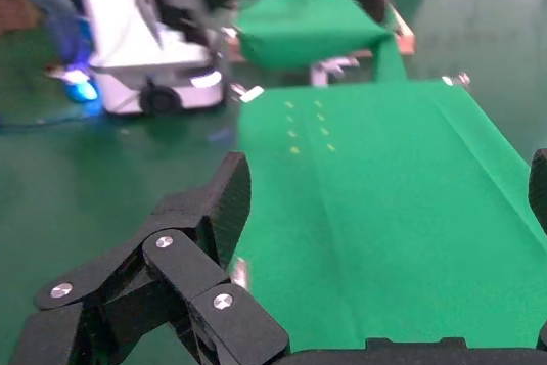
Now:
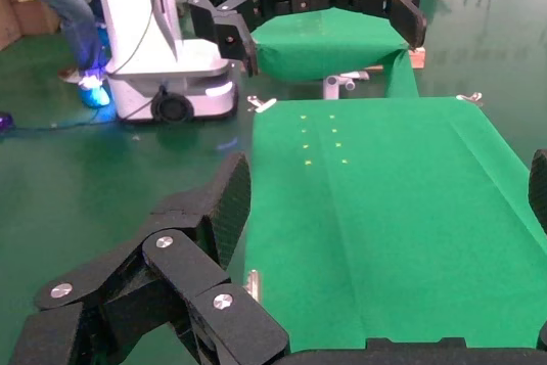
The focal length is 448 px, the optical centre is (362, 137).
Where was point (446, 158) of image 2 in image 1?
[434, 142]
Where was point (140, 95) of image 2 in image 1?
[127, 88]
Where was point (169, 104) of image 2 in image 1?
[156, 97]
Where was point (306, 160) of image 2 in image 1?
[292, 147]
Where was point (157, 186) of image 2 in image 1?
[148, 179]
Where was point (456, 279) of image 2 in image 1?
[445, 262]
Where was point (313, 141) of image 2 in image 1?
[299, 129]
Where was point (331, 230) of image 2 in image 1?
[319, 217]
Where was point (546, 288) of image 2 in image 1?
[534, 268]
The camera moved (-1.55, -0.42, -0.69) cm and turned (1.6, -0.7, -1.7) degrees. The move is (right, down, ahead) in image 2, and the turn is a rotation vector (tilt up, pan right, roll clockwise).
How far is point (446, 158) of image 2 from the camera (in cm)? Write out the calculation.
Same point in image 1: (434, 142)
Lens distortion: small
With the camera's turn undone = (434, 142) rotated by (-1.6, 0.7, 1.7) degrees = (439, 157)
Shift in x = 439 - 446 = -7 px, too small to triangulate
Depth ≈ 91.8 cm
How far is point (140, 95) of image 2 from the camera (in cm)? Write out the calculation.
Same point in image 1: (127, 88)
Lens distortion: small
With the camera's turn undone = (127, 88) rotated by (-1.6, 0.7, 1.7) degrees = (136, 94)
Shift in x = 136 - 140 = -4 px, too small to triangulate
Depth ≈ 180.6 cm
